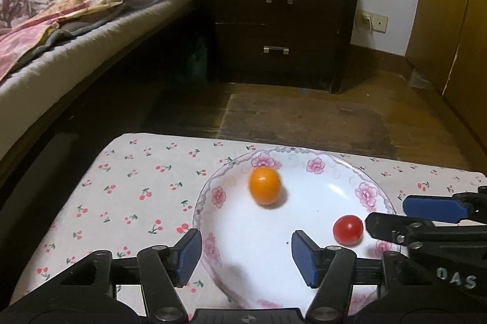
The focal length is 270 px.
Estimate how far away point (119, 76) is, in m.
0.41
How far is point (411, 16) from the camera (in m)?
0.99
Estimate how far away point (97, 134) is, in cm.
36.3
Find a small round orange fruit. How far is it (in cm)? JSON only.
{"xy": [265, 185], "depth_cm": 23.8}
